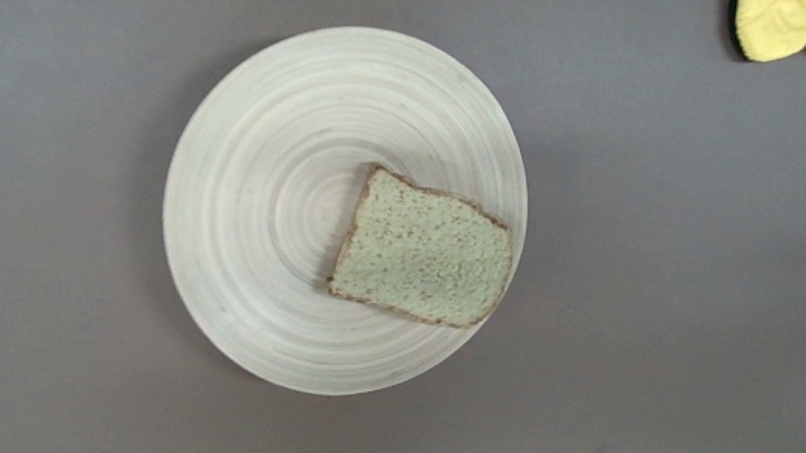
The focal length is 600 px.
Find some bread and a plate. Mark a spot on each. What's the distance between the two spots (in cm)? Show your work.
Bread: at (423, 255), depth ≈ 51.1 cm
Plate: at (274, 155), depth ≈ 48.7 cm
Offset in the image plane ≈ 14.8 cm
Depth offset = 51.1 − 48.7 = 2.4 cm
Total distance = √(offset in the image plane² + depth offset²) = √(14.8² + 2.4²) = 15.0 cm
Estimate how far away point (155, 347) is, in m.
0.52
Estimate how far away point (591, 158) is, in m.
0.57
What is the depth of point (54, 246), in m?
0.48
